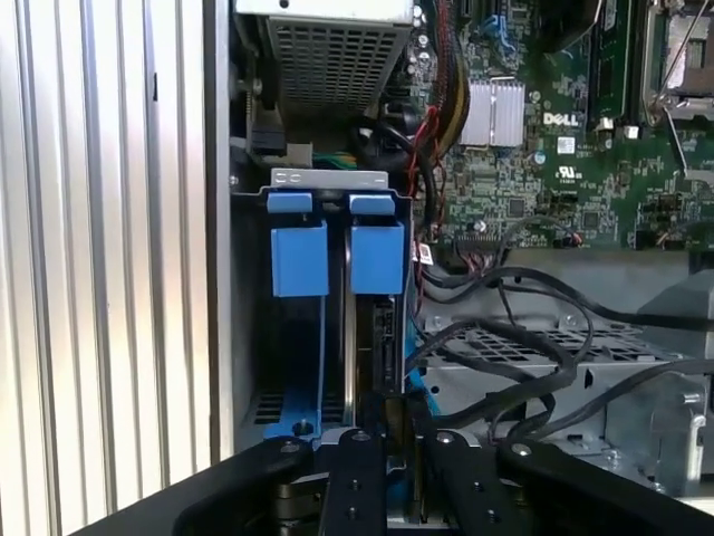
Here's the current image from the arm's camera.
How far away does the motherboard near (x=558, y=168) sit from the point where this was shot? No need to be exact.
13 in
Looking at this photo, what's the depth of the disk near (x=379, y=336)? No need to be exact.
7 in
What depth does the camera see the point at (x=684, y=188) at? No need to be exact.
13 in
